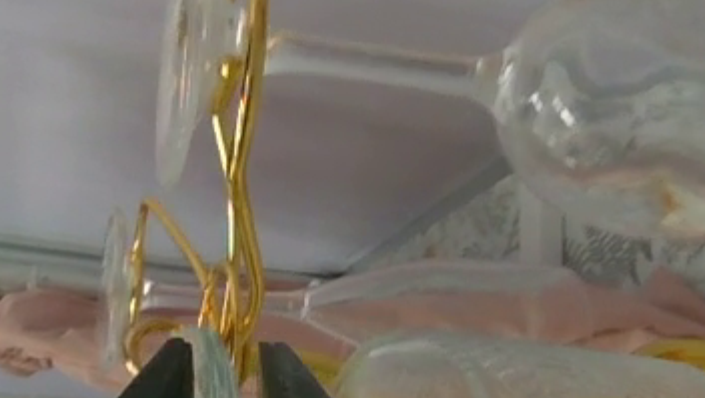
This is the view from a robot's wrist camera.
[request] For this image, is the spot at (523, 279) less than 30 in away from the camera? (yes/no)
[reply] yes
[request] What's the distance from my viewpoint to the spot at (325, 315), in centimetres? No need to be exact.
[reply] About 40 cm.
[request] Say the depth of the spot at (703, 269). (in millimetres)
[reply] The camera is 530 mm from the spot at (703, 269).
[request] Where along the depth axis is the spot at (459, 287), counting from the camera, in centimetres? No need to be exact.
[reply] Approximately 45 cm.
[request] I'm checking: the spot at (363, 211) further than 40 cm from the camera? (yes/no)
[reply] yes
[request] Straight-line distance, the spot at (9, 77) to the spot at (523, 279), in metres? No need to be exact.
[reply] About 0.43 m, straight-line.
